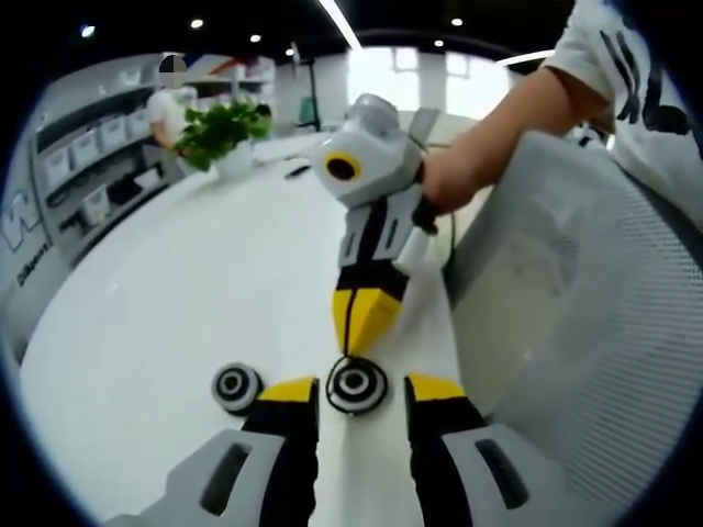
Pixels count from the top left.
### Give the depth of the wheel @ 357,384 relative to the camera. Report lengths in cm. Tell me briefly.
Approximately 14.7 centimeters.

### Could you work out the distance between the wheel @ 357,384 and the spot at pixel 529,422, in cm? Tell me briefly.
14.0 centimeters or so.

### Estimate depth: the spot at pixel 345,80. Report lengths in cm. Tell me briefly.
It's roughly 362.0 centimeters from the lens.

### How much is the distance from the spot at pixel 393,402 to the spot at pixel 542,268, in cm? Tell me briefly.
~16.4 centimeters

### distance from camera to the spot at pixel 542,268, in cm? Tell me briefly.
Somewhere near 15.3 centimeters.

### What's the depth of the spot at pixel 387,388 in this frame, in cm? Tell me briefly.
I'd say 15.8 centimeters.

